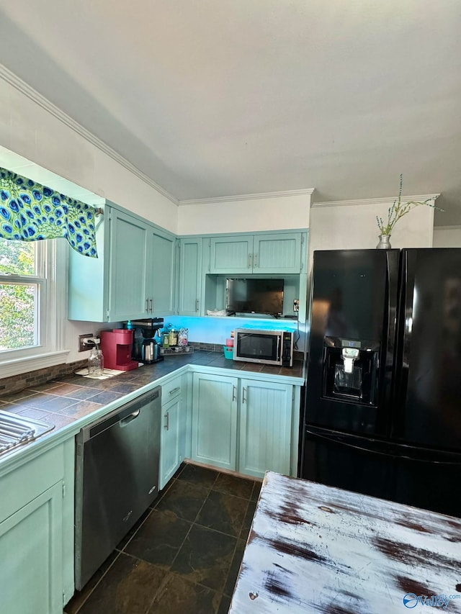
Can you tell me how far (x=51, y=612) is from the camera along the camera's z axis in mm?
1121

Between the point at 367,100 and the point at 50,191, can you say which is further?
the point at 50,191

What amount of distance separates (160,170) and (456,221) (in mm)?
3215

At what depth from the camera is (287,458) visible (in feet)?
6.57

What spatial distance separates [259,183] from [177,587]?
2725mm

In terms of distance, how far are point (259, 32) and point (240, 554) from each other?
8.46 ft

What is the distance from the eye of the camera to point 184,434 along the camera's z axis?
2219mm

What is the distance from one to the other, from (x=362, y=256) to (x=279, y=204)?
1.05 m

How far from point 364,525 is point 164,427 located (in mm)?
1519

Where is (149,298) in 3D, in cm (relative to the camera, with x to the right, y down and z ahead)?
(-71, -8, 222)

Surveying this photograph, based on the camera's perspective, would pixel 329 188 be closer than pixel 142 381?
No

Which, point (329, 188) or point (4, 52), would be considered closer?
point (4, 52)

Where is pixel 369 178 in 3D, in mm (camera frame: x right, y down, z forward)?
(1120, -1030, 2031)

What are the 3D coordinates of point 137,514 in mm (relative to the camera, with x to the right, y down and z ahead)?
(-599, 1342, 1636)

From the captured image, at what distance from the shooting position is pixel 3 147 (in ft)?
3.87

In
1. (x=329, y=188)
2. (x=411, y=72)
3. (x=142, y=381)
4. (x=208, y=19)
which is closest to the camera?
(x=208, y=19)

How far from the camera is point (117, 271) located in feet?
6.11

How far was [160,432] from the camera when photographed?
1.85 metres

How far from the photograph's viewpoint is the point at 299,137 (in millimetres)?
1551

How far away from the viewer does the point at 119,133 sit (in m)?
1.58

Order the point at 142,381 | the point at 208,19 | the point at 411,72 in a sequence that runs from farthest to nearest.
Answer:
1. the point at 142,381
2. the point at 411,72
3. the point at 208,19

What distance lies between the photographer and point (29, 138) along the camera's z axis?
1281 mm

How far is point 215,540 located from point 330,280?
5.93 feet
